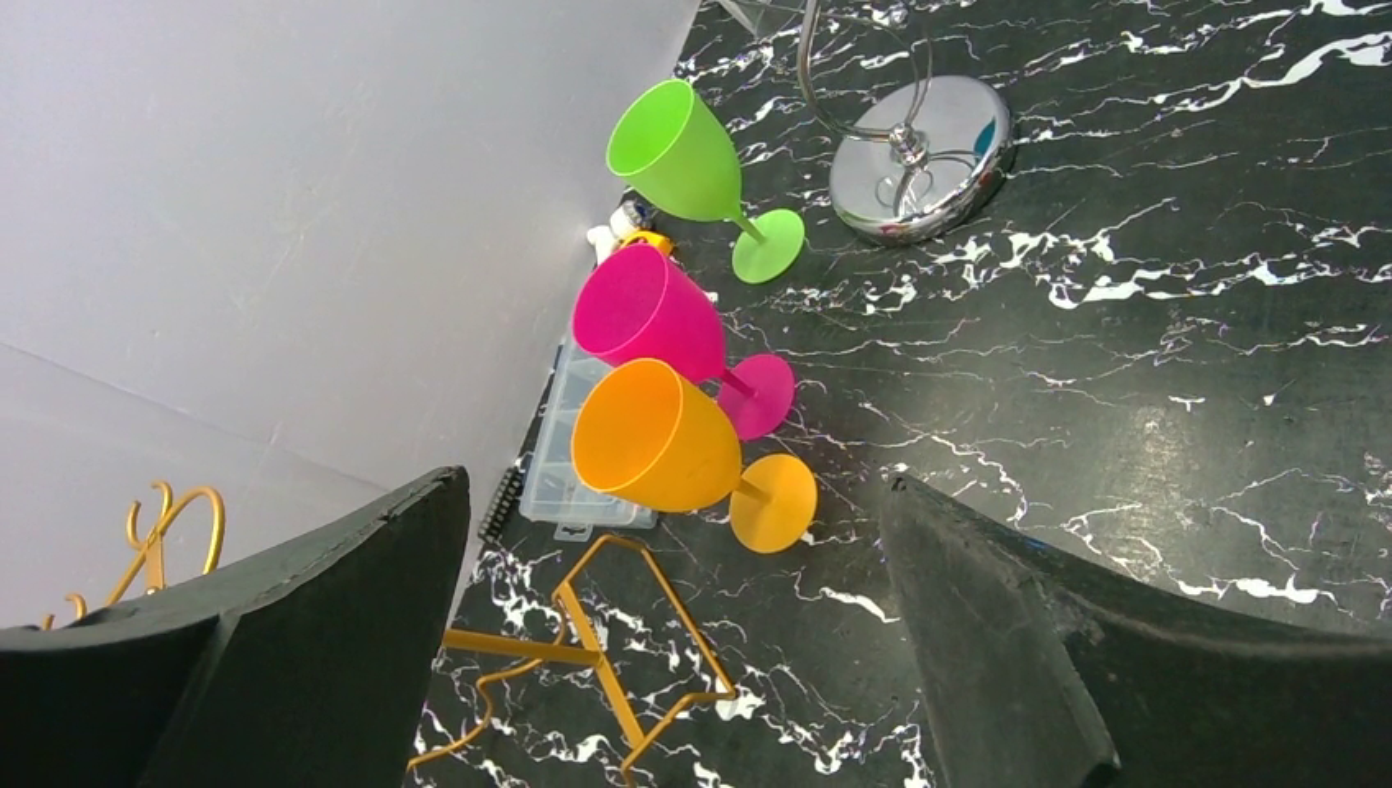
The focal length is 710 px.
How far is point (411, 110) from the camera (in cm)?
64.8
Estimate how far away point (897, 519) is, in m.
0.139
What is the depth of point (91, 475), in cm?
50.6
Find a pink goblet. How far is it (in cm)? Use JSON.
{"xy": [668, 337], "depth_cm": 45.0}
